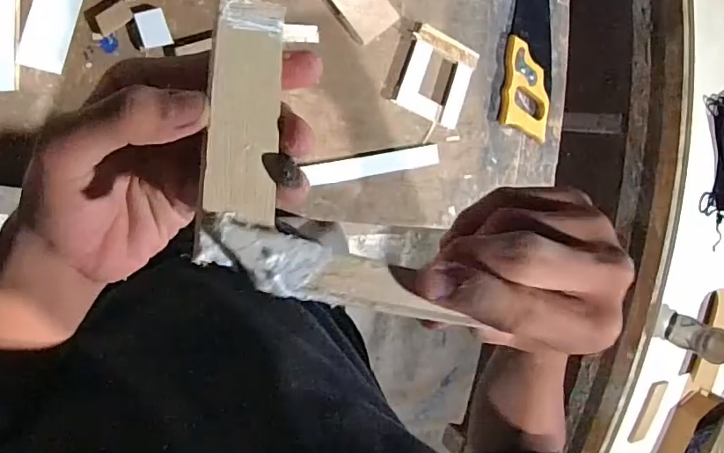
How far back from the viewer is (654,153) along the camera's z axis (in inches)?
44.77

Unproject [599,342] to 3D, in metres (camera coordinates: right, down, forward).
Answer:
(0.104, 0.052, 0.215)

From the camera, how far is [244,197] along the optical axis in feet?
0.604

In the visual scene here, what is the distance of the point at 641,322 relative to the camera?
1135 mm

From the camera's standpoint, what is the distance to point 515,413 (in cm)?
37.3

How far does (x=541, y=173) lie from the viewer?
33.42 inches

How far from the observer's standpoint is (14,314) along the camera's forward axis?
9.14 inches

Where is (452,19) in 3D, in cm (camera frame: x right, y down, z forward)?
(14.1, -28.7, 73.9)

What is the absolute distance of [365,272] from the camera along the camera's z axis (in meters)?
0.194

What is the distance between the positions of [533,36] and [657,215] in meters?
0.583

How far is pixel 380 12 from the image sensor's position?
67.8cm

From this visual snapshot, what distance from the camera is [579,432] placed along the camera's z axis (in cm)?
129.9

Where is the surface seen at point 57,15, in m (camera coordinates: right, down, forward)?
(-0.338, -0.237, 0.511)
